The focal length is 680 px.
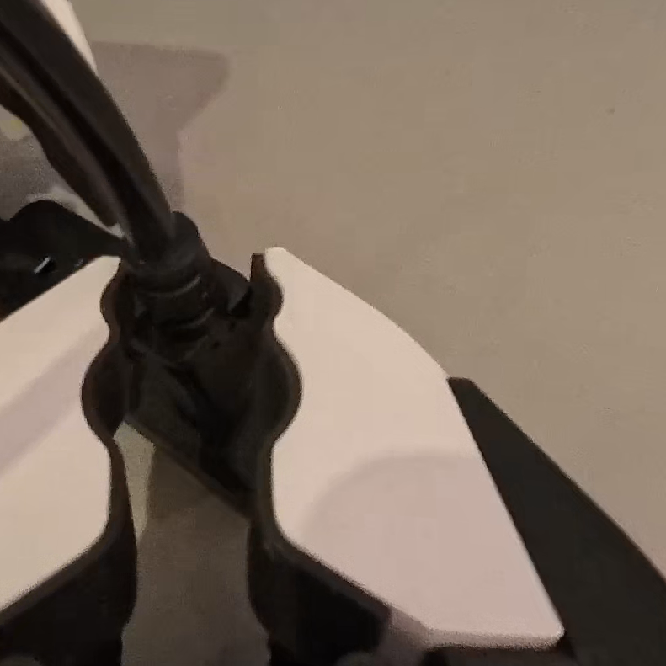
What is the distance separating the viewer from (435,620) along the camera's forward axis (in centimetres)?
6.9

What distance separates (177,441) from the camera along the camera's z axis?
153mm

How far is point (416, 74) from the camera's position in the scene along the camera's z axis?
0.234 metres

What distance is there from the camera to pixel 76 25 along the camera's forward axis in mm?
153

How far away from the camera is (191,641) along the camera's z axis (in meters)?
0.151

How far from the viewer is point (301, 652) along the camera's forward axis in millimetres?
78

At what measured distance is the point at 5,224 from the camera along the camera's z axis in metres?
0.200

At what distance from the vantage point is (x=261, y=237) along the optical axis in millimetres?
207
